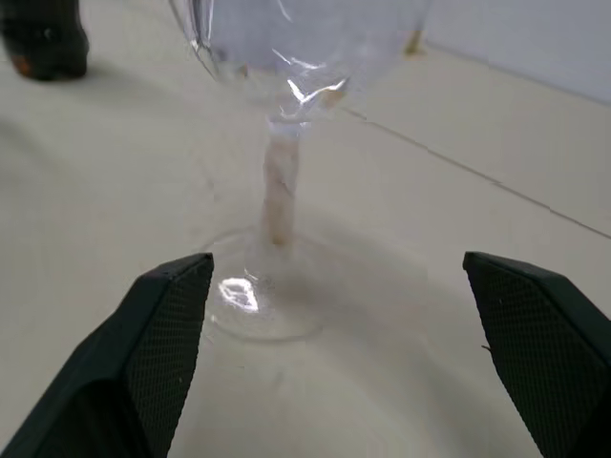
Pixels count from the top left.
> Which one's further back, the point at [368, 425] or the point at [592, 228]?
the point at [592, 228]
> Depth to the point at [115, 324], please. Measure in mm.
63 mm
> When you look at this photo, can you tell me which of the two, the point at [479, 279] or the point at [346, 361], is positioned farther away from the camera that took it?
the point at [346, 361]
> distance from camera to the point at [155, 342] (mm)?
65 mm
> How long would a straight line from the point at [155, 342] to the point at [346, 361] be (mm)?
99 mm
